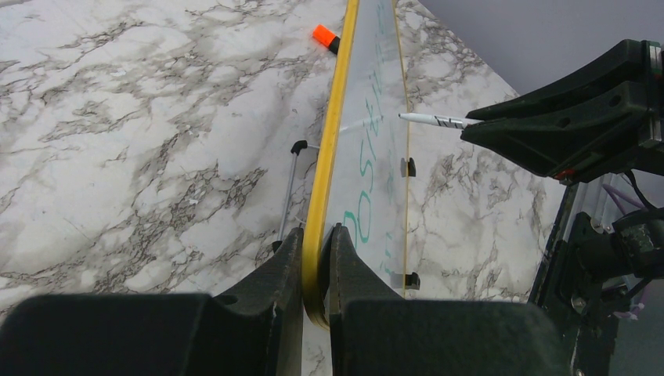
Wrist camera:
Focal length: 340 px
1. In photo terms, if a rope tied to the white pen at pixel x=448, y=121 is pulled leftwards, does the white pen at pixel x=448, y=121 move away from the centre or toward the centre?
Toward the centre.
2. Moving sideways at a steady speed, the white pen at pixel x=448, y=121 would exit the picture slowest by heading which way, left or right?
Left.
